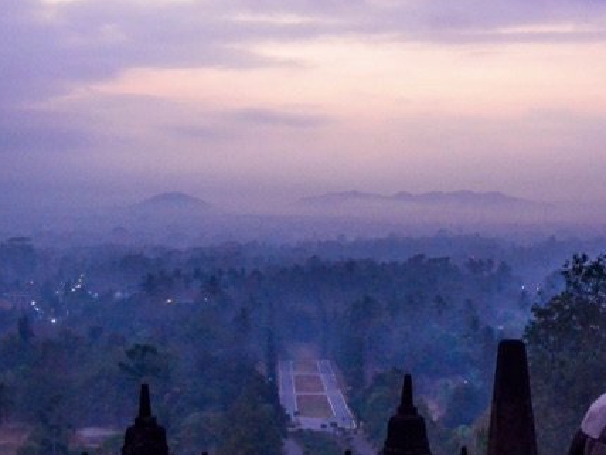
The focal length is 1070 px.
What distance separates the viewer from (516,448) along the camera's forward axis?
28.9 feet

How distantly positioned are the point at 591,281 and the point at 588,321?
189 centimetres

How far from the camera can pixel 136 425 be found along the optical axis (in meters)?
15.1

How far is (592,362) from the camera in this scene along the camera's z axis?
128 feet

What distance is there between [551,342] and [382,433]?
2853 centimetres

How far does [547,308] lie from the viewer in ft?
140

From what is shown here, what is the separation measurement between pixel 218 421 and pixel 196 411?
16.8m

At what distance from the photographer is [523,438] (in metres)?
8.78

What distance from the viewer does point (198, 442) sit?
2682 inches

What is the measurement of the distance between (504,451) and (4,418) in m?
76.7

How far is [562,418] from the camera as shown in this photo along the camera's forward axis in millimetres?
38548

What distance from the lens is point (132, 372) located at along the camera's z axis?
263 ft

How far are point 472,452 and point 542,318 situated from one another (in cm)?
965

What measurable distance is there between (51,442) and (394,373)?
24.0 m

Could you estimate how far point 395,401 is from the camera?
7320 centimetres

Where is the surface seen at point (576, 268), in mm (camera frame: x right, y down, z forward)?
(11020, 1663, 42391)

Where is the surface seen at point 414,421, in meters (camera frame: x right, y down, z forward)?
(1.48, 2.59, 14.23)

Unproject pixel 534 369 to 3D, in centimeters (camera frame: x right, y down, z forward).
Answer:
(897, 550, 4099)
